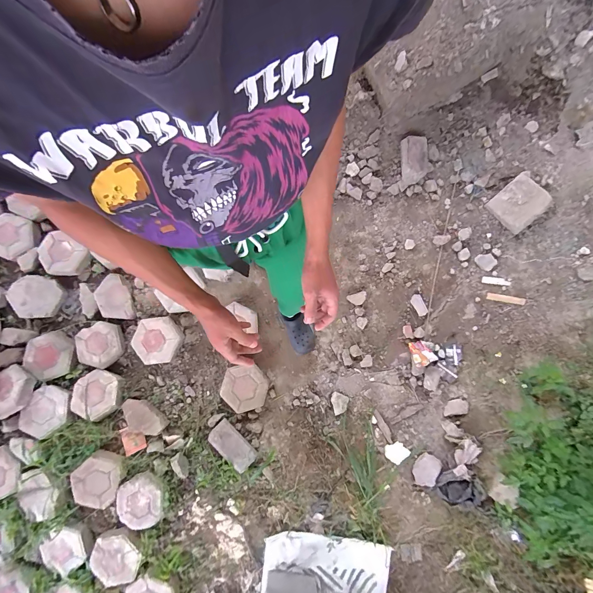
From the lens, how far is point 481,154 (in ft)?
4.659

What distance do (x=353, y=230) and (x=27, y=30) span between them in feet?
4.656

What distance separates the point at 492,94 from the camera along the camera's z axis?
4.419 ft

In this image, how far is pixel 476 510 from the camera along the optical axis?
4.064ft

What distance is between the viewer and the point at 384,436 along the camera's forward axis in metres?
1.354

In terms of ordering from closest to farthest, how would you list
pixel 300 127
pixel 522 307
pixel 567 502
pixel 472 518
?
1. pixel 300 127
2. pixel 567 502
3. pixel 472 518
4. pixel 522 307

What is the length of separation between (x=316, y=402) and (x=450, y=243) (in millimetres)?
983

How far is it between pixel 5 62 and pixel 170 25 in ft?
0.289

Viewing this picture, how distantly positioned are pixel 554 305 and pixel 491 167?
0.695 m

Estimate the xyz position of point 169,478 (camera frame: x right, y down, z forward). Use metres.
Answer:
(-0.519, 0.745, 1.246)

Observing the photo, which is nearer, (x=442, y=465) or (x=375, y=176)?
(x=442, y=465)

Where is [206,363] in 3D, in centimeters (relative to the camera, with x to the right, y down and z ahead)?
(-41.0, 30.5, 138.5)

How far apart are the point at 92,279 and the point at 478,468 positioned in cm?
189.1

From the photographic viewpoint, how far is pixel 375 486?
127.9 centimetres

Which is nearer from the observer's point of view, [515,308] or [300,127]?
[300,127]

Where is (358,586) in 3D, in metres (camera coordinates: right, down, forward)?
(0.254, 1.192, 1.252)

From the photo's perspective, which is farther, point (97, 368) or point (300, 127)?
point (97, 368)

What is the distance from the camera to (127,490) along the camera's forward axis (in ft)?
4.019

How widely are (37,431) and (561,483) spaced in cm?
201.4

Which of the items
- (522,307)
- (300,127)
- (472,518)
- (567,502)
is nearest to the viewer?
(300,127)

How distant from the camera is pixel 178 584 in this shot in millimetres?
1227

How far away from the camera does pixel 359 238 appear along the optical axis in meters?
1.486

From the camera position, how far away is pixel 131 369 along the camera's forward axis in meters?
1.371
